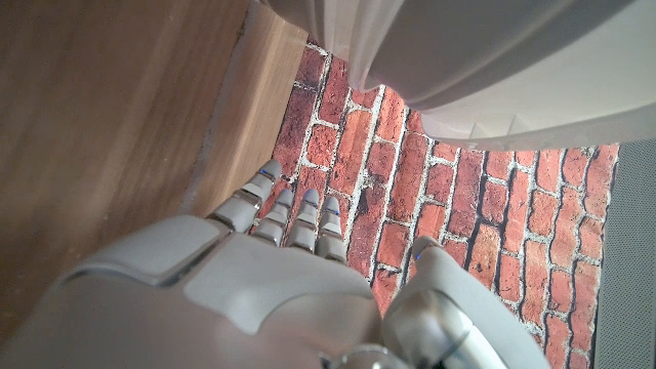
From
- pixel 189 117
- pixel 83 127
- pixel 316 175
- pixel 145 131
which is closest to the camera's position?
pixel 83 127

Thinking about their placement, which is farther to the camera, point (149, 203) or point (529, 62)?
point (149, 203)

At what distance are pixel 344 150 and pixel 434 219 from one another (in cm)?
24.8

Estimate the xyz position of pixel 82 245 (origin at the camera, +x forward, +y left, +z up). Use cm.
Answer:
(11.3, 12.4, -2.4)

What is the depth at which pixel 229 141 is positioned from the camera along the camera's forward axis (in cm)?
24.9

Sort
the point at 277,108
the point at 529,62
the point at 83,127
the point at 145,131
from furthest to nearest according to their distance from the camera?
the point at 277,108, the point at 145,131, the point at 83,127, the point at 529,62

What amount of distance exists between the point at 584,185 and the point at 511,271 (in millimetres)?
290

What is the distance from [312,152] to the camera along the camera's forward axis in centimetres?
49.7

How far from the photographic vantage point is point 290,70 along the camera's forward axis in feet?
1.43

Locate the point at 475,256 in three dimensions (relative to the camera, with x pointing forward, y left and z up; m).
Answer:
(0.517, -0.325, -0.135)

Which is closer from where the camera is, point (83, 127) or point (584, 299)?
point (83, 127)

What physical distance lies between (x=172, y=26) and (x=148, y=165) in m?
0.08

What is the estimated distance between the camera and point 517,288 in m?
0.52

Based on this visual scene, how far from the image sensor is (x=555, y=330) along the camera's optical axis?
52.3 centimetres

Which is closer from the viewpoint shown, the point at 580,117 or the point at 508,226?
the point at 580,117

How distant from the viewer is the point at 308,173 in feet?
1.61

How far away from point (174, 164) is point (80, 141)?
0.07 meters

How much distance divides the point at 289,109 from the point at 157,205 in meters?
0.38

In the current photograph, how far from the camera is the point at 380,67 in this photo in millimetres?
129

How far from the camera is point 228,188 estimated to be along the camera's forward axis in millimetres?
284

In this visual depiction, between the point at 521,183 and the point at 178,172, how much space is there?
684mm

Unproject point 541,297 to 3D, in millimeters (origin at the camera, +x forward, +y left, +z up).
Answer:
(525, -483, -224)

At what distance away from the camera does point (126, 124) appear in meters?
0.12
